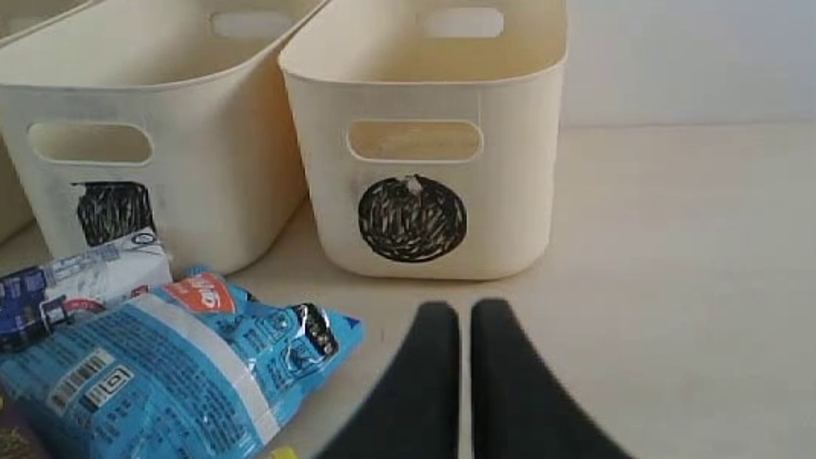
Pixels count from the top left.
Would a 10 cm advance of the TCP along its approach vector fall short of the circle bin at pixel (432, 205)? yep
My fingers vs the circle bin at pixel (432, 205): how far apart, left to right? left: 1.8 cm
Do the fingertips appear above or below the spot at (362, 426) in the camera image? above
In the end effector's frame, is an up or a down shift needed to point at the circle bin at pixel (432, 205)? down
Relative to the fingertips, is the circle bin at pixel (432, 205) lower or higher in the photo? higher
